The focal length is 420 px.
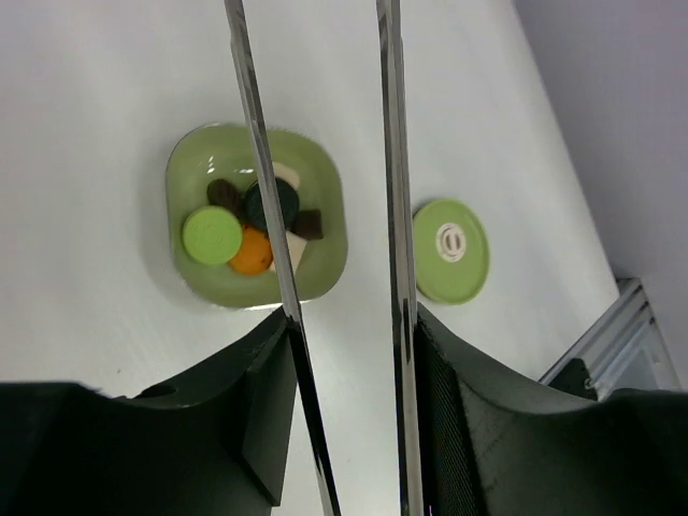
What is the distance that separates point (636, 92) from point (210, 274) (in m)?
0.604

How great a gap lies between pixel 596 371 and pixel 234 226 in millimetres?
534

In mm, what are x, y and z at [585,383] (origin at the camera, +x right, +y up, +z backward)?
(314, -166, -554)

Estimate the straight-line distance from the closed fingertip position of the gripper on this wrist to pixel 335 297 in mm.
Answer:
242

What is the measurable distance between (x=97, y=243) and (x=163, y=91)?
0.131 meters

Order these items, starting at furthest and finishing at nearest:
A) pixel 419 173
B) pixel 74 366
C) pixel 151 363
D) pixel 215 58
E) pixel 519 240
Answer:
1. pixel 519 240
2. pixel 419 173
3. pixel 215 58
4. pixel 151 363
5. pixel 74 366

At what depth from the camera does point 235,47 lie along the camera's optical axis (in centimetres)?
36.4

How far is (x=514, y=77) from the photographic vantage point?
1.851 feet

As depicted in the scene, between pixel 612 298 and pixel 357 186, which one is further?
pixel 612 298

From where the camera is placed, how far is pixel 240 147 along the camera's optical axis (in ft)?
1.119

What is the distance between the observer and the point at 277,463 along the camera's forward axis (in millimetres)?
105

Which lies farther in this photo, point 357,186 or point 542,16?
point 542,16

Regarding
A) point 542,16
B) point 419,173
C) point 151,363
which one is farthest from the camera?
point 542,16

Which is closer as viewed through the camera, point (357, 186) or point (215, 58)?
point (215, 58)

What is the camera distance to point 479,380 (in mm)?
80

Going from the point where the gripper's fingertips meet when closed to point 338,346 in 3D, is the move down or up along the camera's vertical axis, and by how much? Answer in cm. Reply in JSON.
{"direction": "down", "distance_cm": 6.1}

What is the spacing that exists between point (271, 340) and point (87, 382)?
0.249m

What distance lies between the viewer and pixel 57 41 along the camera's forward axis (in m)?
0.298

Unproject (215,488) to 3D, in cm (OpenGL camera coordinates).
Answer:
(-2.1, -3.7, -6.6)

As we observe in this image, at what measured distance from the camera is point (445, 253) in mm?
456

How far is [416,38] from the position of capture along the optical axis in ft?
1.571

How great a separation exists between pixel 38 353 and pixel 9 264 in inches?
2.39

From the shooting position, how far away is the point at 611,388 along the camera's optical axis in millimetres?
593

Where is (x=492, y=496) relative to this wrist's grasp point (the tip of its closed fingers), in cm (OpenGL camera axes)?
(2.1, -1.7, 8.6)

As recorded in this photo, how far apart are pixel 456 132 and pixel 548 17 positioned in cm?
28.4

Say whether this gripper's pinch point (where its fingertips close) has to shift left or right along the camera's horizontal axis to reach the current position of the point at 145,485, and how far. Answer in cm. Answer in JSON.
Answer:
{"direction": "left", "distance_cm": 2.5}

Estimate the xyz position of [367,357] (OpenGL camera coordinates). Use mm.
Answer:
(17, -94, -400)
